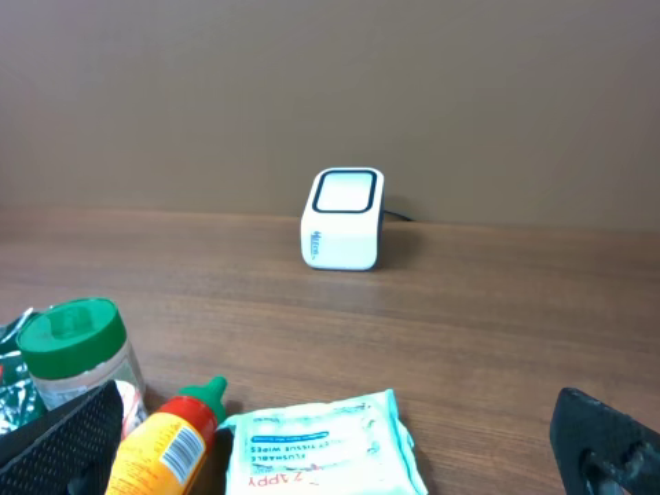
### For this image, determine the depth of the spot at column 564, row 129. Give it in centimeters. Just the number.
52.9

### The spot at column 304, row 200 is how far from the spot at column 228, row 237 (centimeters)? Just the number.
12.5

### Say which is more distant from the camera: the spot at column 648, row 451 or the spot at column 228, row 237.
spot at column 228, row 237

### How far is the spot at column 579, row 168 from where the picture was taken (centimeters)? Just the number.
54.4

